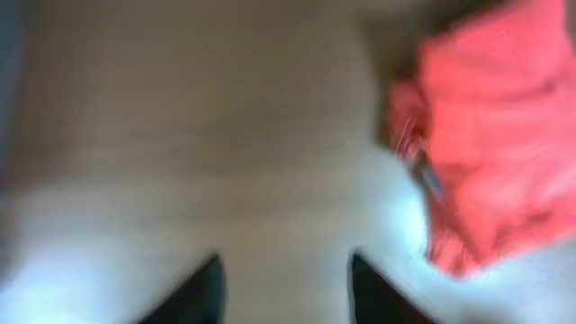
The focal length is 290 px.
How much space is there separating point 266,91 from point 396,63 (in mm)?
130

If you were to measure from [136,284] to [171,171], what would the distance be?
12.3cm

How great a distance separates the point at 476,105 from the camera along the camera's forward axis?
0.886 ft

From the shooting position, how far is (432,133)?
0.274 m

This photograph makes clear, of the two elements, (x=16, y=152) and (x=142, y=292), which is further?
(x=142, y=292)

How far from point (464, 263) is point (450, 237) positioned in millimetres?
37

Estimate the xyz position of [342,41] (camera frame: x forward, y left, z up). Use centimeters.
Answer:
(27.2, -5.0, 11.3)

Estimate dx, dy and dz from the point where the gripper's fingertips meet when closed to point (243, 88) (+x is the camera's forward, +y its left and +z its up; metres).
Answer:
(0.171, 0.041, 0.101)

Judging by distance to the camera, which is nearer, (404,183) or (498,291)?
(404,183)

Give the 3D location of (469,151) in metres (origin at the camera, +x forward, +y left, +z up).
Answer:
(0.286, -0.178, 0.011)

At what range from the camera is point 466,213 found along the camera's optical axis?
0.976 feet

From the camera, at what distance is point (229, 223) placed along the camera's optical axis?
29.2 centimetres

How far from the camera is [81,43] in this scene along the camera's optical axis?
23.9cm

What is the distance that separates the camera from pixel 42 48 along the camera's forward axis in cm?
23.5

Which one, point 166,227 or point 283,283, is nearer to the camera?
point 166,227

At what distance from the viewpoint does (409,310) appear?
63 mm

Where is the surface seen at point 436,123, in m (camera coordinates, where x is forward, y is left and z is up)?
(0.271, -0.138, 0.036)

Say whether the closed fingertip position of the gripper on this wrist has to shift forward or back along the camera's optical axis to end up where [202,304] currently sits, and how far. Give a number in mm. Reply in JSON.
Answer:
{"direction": "back", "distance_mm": 28}

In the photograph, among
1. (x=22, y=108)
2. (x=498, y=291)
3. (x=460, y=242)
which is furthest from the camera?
(x=498, y=291)

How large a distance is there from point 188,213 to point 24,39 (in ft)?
0.637

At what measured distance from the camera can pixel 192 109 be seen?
263 millimetres

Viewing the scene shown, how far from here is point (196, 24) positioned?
0.818 ft

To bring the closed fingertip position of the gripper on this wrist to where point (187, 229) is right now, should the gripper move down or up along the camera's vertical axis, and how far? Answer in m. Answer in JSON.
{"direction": "down", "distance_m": 0.031}

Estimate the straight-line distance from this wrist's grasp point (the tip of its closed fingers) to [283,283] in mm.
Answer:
241

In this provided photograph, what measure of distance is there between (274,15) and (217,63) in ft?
0.217

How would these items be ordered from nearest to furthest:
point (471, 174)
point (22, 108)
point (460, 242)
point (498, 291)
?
point (22, 108), point (471, 174), point (460, 242), point (498, 291)

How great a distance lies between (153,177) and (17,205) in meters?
0.118
